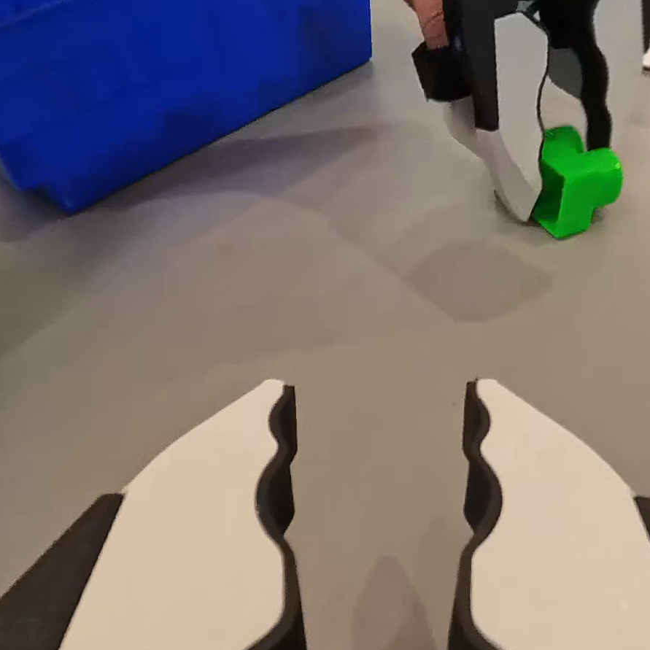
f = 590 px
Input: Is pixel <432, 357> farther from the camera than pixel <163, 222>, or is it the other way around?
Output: pixel <163, 222>
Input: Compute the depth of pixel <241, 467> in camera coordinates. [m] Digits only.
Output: 0.097
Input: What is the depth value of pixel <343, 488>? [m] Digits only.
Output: 0.209
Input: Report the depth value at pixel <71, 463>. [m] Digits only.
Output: 0.246
